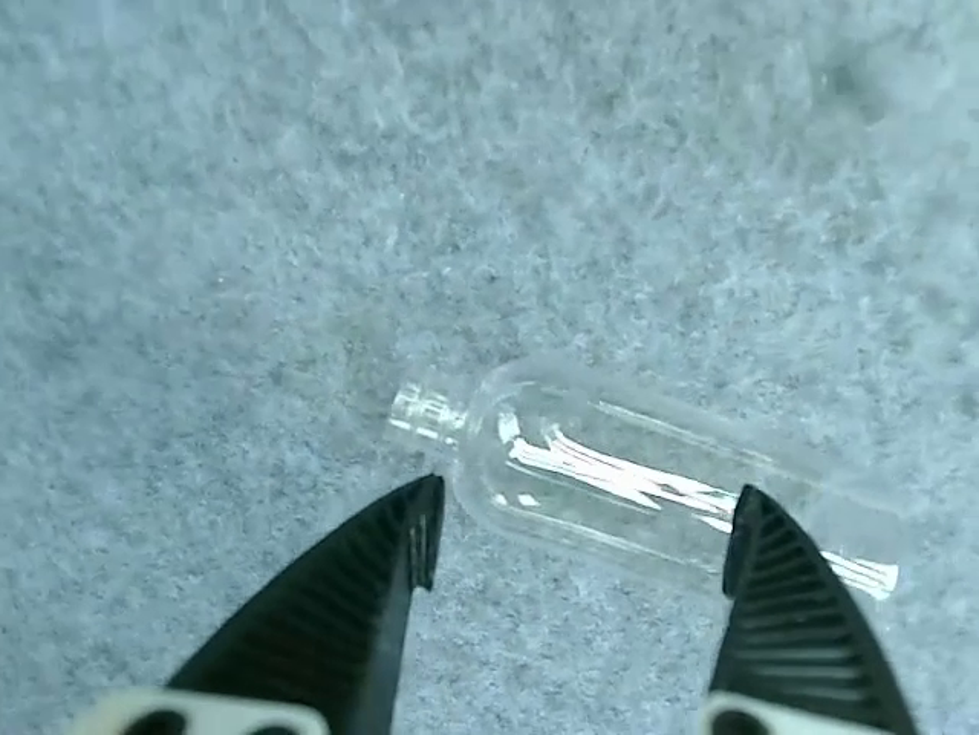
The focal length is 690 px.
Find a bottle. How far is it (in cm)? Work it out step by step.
Location: (575, 460)
Endpoints: (392, 406), (895, 554)
Apparent span = sqrt((895 - 392)^2 + (554 - 406)^2) = 524 px
Real span: about 13.8 cm
Depth = focal length * real span / apparent span = 690 * 13.8 / 524 = 18.2 cm
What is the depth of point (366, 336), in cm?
16.0
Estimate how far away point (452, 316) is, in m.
0.157
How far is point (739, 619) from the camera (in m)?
0.092
